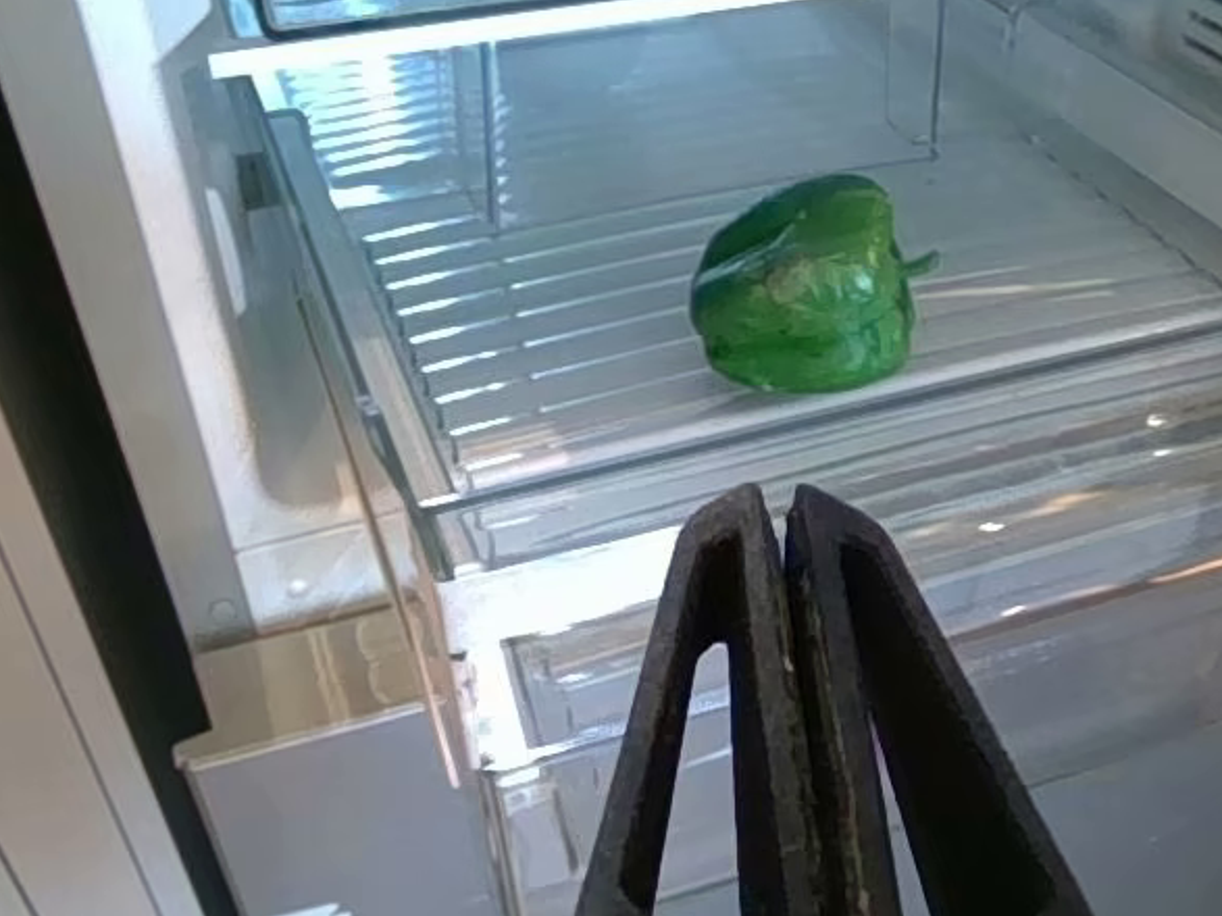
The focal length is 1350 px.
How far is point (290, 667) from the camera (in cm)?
50.9
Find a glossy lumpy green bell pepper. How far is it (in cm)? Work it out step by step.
Position in the image: (806, 288)
Edges: (705, 254), (917, 314)
Apparent size = √((917 - 705)² + (314 - 254)²) = 220 px
True size ≈ 8.8 cm
Distance from the camera = focal length × true size / apparent size = 1350 × 8.8 / 220 = 54.0 cm
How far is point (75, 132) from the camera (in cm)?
39.9
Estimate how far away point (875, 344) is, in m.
0.52
